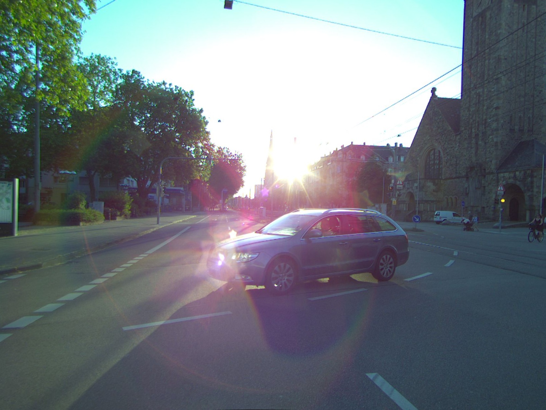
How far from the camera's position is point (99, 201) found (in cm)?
2934

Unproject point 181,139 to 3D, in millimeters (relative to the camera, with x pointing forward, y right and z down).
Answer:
(53020, -14643, -9934)

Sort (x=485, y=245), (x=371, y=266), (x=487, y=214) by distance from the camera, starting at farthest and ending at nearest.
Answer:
(x=487, y=214), (x=485, y=245), (x=371, y=266)

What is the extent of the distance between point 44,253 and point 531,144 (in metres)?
52.4

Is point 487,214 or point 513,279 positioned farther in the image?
point 487,214

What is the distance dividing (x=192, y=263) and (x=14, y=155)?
5005 cm

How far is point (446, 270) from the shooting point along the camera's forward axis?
8.77 metres

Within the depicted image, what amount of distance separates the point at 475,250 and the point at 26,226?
2212 cm

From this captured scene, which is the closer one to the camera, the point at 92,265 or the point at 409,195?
the point at 92,265

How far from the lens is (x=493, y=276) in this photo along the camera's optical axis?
815 cm

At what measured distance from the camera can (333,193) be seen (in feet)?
250

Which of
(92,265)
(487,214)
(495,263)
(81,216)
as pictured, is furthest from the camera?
(487,214)

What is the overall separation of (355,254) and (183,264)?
4.45m

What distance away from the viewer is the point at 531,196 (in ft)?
134

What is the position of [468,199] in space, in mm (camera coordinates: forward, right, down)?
(49299, 27759, -806)

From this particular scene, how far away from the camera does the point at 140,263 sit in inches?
357

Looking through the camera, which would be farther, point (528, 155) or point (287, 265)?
point (528, 155)

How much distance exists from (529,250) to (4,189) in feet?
71.7

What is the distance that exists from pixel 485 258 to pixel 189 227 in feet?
56.6

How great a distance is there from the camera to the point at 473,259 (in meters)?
10.9

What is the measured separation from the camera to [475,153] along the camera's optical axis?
160 ft

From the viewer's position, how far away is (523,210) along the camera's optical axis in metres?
41.3

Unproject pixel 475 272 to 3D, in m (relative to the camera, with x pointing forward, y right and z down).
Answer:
(8.55, 5.00, 1.60)
